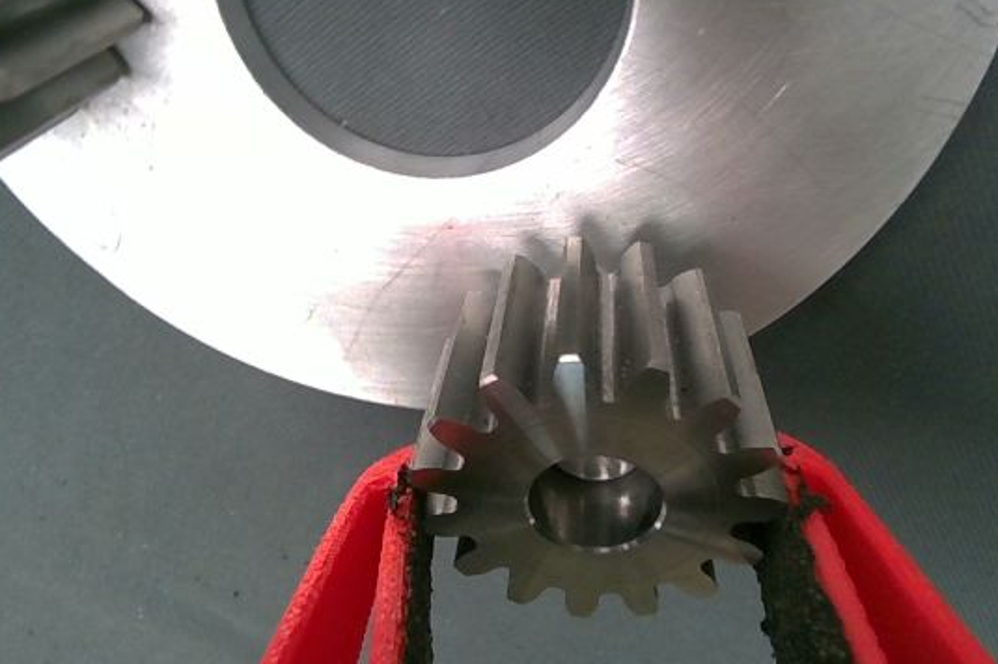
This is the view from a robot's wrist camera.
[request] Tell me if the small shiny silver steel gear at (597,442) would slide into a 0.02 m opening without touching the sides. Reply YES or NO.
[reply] NO.
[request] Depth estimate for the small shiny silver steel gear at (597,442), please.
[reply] Roughly 0.076 m.
